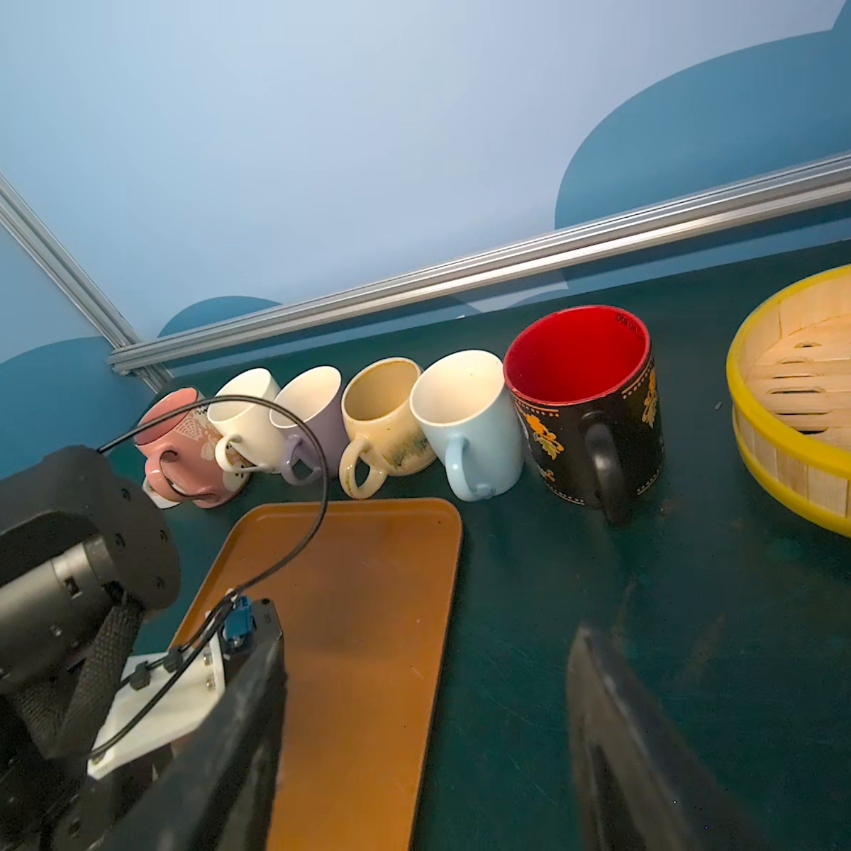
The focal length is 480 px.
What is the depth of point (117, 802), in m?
0.209
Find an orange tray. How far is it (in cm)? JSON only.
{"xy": [363, 592], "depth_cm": 41.1}
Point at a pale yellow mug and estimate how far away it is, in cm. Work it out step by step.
Pixel: (386, 435)
Edge pixels: (370, 364), (388, 475)
Span in the image = sqrt((388 - 370)**2 + (475 - 364)**2) = 112 px
Actual span ~ 11.0 cm
Depth = focal length * actual span / span in the image = 480 * 11.0 / 112 = 47.1 cm
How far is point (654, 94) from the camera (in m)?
0.444
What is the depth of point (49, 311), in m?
0.774
